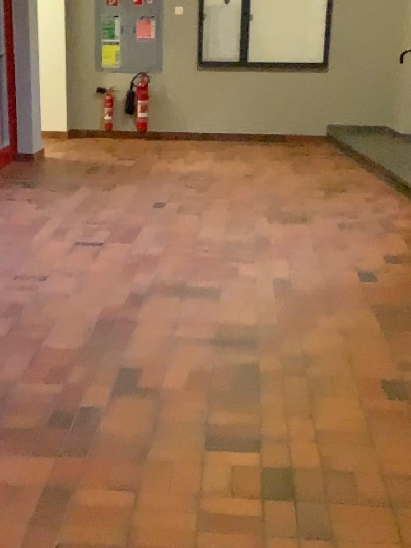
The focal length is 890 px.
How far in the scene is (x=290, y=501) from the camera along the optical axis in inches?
113

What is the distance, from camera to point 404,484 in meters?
2.97

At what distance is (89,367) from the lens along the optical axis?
387cm

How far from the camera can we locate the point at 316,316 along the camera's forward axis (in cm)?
454

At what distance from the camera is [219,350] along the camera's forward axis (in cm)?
409

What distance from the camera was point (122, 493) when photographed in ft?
9.45

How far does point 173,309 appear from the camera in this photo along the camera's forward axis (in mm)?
4622
